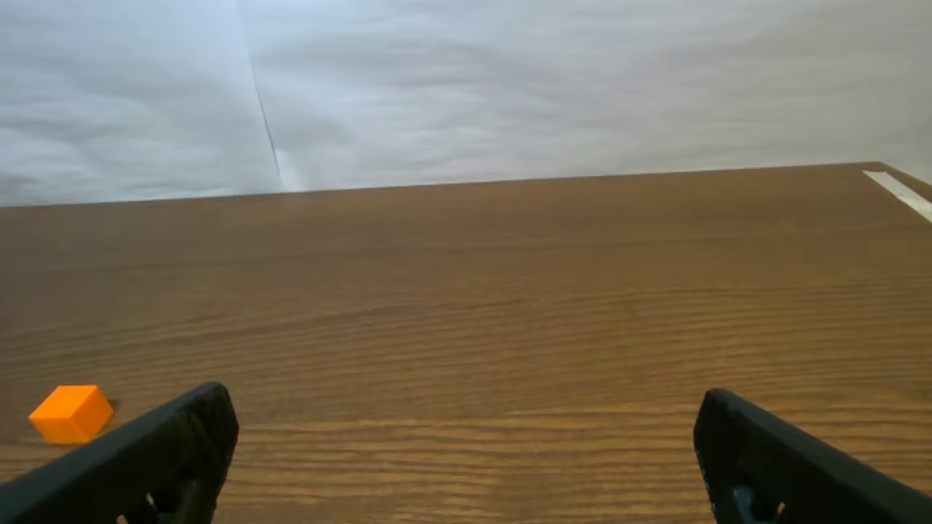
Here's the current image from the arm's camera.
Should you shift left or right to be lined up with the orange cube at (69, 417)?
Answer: left
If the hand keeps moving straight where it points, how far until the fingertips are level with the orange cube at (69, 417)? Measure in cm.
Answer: 13.7
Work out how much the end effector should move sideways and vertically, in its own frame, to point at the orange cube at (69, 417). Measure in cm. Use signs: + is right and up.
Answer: -24.9, -14.8
